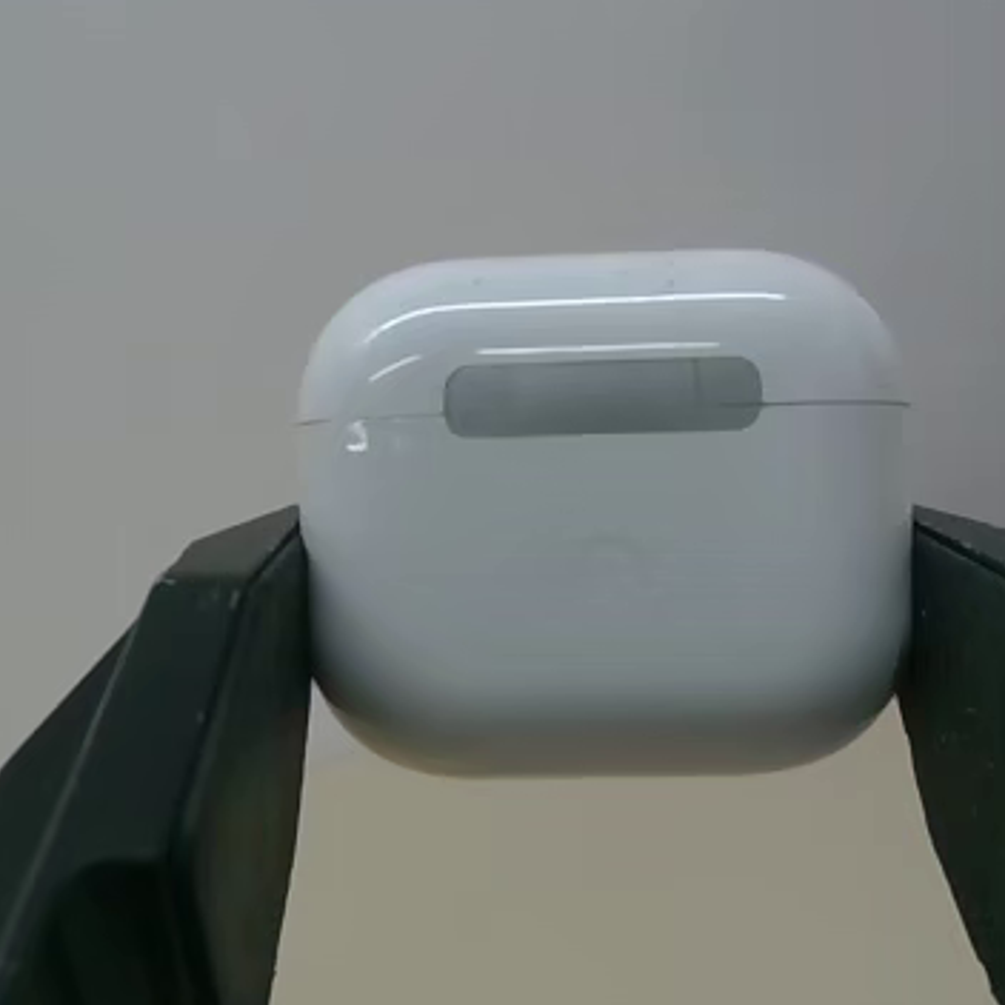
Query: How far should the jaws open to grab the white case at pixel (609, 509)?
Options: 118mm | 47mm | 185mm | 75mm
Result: 47mm
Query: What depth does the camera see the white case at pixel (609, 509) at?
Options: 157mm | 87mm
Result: 87mm
